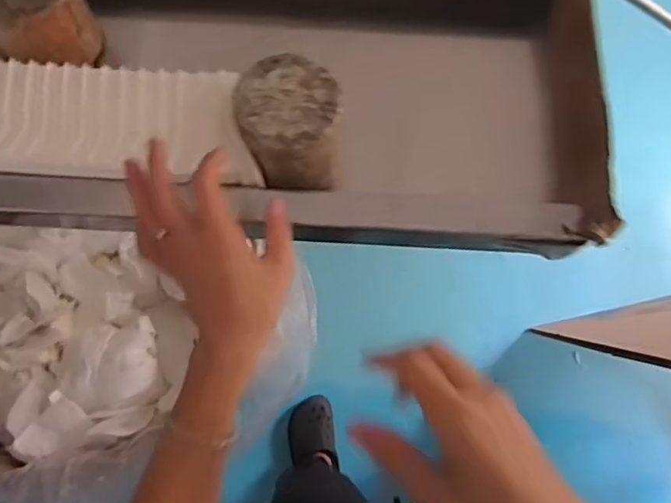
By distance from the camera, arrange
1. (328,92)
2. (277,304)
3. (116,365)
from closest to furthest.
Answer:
(277,304)
(328,92)
(116,365)

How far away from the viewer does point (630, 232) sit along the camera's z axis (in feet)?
5.41

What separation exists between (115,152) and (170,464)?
0.26m

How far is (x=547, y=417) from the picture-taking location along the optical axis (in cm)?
140.3

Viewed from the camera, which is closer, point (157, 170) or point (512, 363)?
point (157, 170)

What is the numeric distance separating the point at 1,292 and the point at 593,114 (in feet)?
3.12

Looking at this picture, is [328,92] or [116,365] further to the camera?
[116,365]

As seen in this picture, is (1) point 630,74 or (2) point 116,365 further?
(1) point 630,74

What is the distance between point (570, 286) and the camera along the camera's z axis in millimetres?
1462

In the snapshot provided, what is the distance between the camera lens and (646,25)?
5.869 feet

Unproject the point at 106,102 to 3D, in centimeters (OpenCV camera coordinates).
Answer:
(-20.1, -13.1, 51.6)

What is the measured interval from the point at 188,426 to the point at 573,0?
1.690 ft

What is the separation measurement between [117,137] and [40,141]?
0.07 meters

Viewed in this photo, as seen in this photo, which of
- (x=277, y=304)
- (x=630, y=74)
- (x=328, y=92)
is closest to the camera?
(x=277, y=304)

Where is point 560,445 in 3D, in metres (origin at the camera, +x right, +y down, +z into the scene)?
(0.547, 0.473, 1.410)

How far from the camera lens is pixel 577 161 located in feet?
1.75

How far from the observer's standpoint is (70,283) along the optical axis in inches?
41.18

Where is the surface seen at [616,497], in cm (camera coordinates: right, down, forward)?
(68.4, 60.0, 140.5)

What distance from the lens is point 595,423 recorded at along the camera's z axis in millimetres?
1396

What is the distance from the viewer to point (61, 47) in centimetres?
55.7

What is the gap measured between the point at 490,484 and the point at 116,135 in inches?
15.89

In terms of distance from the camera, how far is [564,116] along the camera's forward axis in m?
0.58

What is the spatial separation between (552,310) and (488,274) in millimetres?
184
